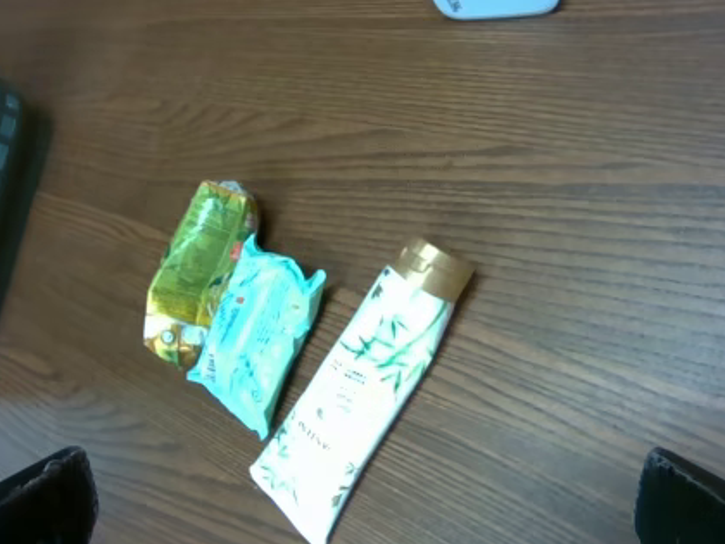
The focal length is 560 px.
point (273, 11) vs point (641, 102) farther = Point (273, 11).
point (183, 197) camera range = 51.2 cm.
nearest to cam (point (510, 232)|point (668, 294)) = Point (668, 294).
